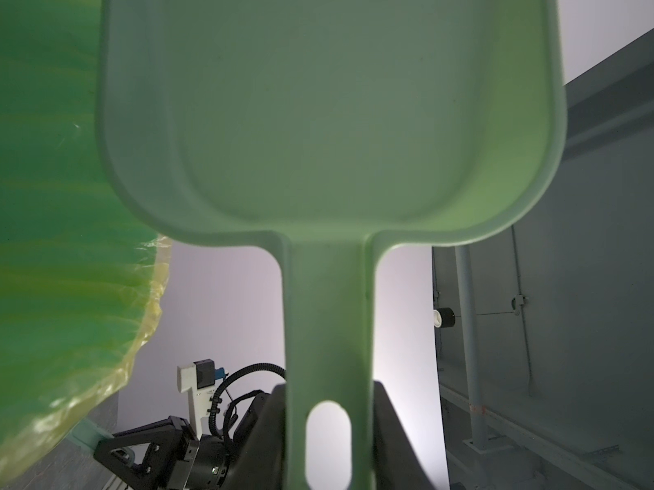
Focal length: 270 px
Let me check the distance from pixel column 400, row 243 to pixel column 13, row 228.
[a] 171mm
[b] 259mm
a
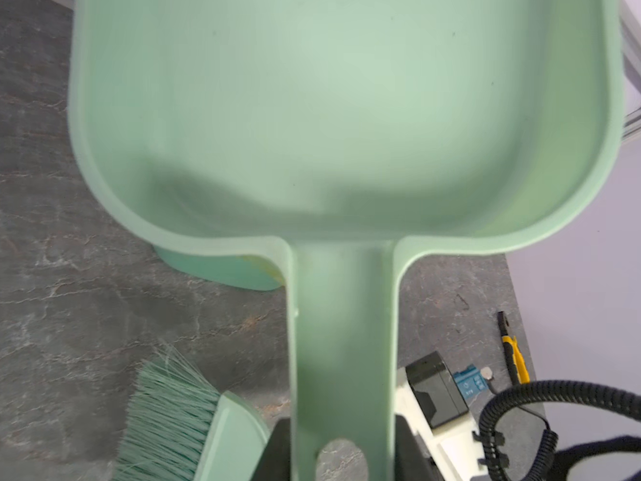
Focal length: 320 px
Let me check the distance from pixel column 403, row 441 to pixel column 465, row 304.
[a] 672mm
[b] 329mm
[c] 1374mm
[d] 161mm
a
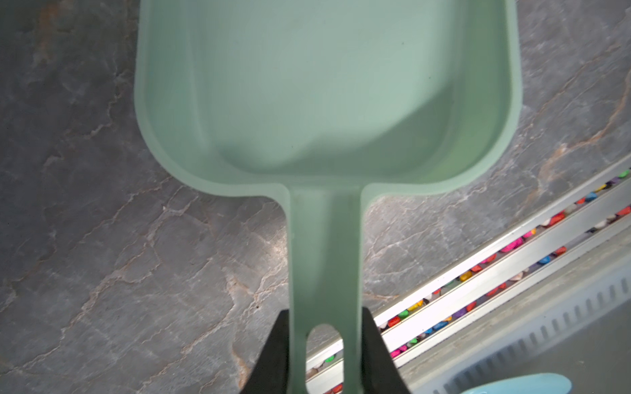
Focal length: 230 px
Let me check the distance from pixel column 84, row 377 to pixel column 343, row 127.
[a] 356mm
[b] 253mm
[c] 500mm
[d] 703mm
b
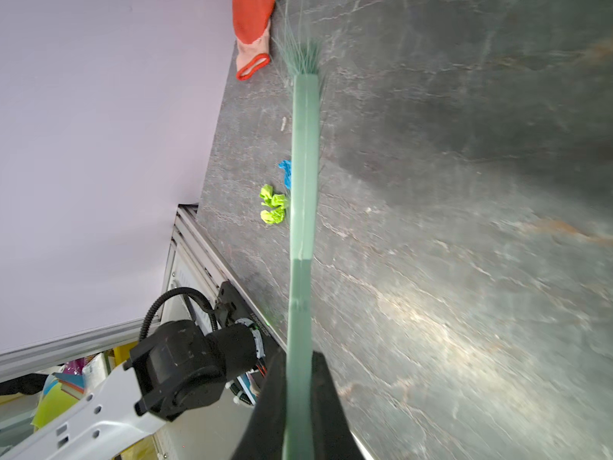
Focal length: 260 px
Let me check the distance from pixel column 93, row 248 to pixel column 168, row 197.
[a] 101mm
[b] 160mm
b
